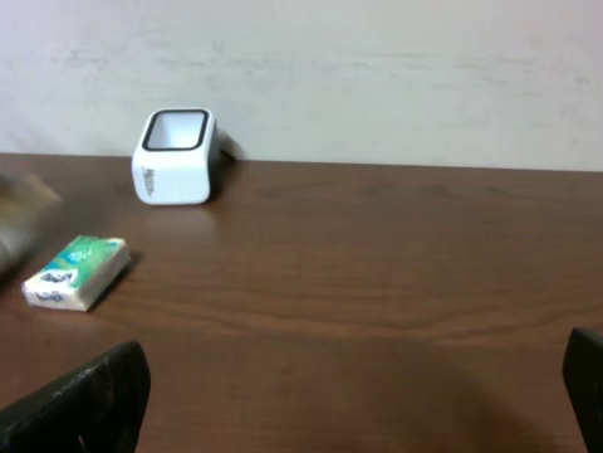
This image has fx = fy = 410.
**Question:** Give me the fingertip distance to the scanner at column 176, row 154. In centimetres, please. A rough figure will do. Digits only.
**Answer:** 44

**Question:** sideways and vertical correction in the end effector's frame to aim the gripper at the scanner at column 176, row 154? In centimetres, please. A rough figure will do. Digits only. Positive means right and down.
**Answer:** (-20, 5)

